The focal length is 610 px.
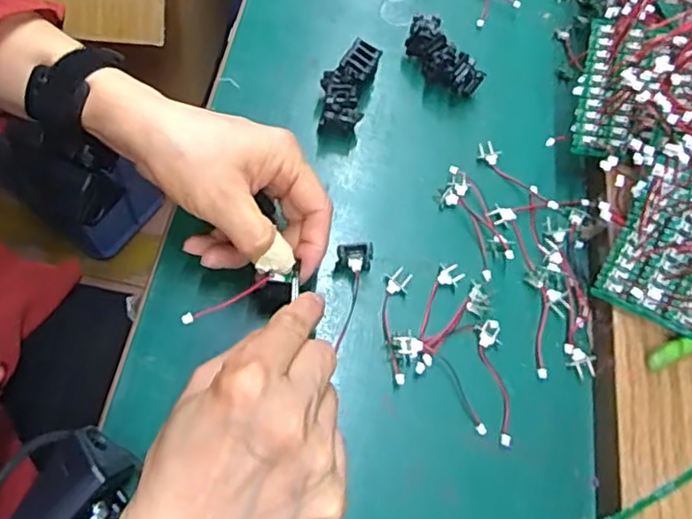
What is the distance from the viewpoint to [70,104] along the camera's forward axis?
309 millimetres

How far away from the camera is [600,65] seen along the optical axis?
1.199ft

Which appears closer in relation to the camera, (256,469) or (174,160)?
(256,469)

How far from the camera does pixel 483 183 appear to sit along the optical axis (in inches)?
15.81

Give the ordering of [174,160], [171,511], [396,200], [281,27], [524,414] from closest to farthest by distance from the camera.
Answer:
[171,511] < [174,160] < [524,414] < [396,200] < [281,27]

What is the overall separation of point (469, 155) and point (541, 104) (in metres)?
0.075

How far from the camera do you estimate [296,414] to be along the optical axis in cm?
25.8

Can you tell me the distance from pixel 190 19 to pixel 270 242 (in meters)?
0.460

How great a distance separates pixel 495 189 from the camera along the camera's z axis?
1.311 ft

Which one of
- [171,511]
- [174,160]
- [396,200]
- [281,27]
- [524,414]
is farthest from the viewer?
[281,27]

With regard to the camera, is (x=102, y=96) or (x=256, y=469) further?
(x=102, y=96)

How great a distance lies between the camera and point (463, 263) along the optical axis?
0.379 m

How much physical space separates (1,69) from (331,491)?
0.266m

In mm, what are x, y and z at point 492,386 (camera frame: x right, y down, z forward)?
(78, 65, 357)

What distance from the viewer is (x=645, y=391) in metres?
0.340

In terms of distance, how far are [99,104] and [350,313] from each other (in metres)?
0.182

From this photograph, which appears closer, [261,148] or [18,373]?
[261,148]

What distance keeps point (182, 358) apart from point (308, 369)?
10.1 centimetres

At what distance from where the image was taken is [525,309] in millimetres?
375

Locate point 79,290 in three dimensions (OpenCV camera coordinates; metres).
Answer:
(-0.222, 0.022, 0.504)

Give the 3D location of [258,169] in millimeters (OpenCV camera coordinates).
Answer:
(-45, -48, 307)

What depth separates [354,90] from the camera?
15.35 inches

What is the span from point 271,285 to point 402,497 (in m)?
0.123
